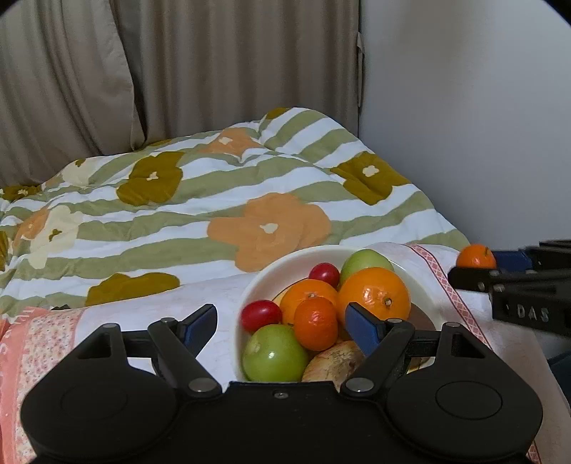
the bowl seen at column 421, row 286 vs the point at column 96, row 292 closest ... bowl seen at column 421, row 286
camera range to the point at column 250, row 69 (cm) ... 100.4
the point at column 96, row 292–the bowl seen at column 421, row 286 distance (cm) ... 64.8
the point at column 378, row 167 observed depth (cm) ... 75.9
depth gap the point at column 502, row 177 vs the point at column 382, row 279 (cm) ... 36.6
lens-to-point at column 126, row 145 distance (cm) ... 95.4
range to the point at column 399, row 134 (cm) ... 98.6
